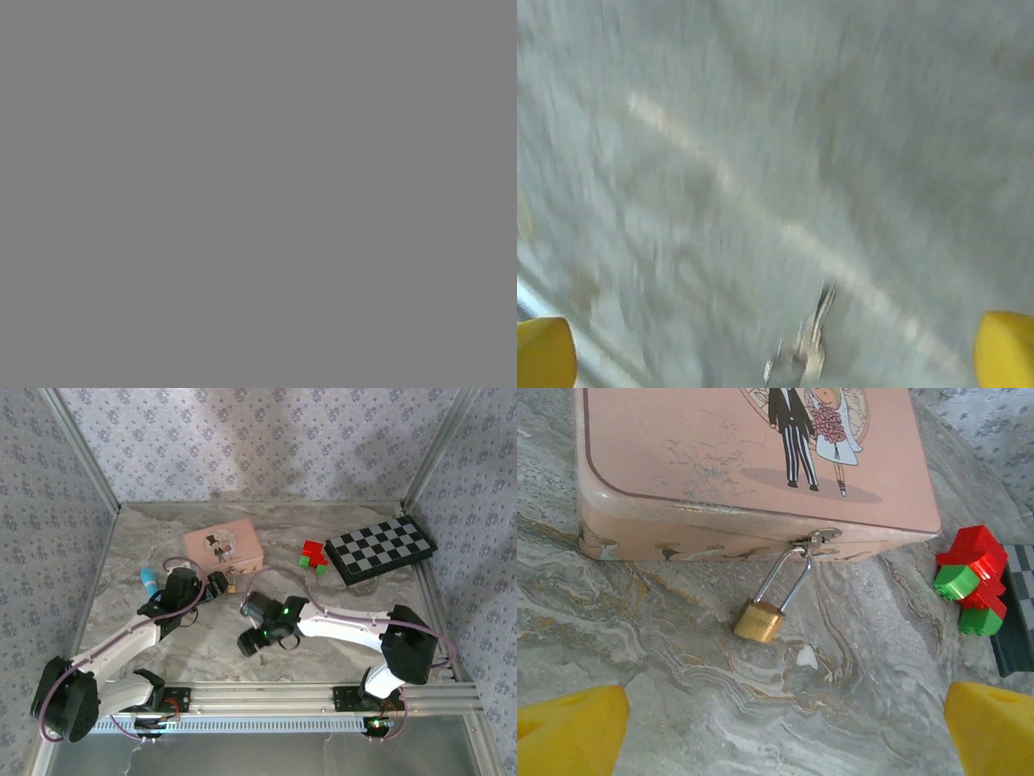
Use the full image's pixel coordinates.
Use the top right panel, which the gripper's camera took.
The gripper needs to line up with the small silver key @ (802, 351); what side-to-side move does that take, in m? 0.010 metres to the right
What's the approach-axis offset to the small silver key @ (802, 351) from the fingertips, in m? 0.053 metres
